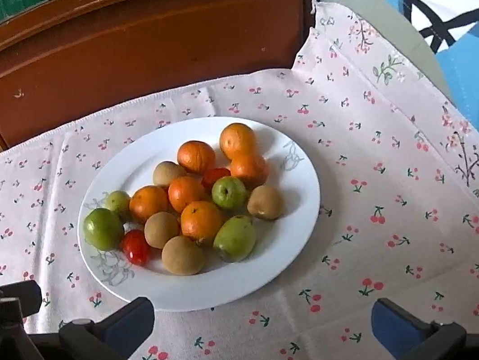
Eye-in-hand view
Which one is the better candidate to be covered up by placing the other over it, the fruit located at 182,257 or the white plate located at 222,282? The fruit.
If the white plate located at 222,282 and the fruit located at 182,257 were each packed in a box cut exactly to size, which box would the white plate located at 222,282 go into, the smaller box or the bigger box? The bigger box.
